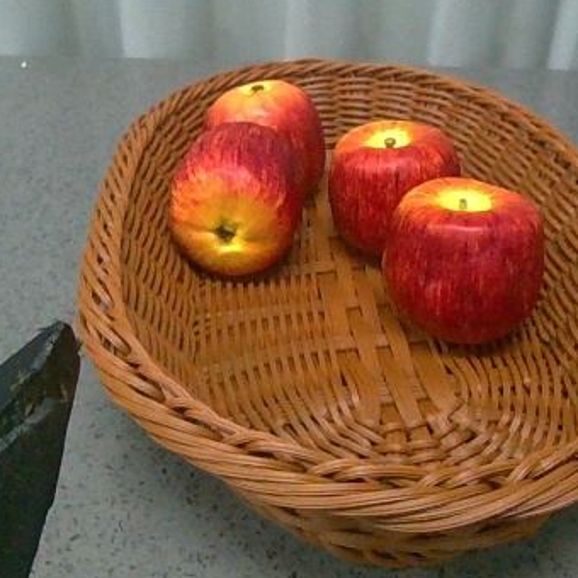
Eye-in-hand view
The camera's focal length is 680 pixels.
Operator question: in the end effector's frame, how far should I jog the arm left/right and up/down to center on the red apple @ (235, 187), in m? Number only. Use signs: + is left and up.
(+0.034, -0.085)
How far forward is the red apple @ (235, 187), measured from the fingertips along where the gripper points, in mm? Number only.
193
